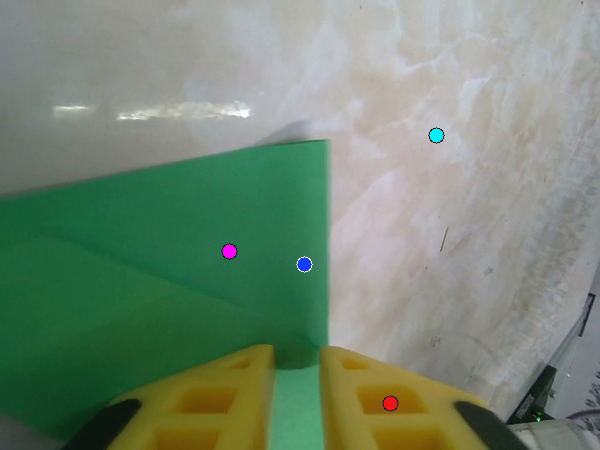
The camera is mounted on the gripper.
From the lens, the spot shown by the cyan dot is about 11.9 cm away.
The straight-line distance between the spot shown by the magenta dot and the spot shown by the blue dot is 2.2 cm.
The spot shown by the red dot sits 7.3 cm from the camera.
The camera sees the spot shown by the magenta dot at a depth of 7.4 cm.
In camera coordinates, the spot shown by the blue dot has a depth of 9.0 cm.
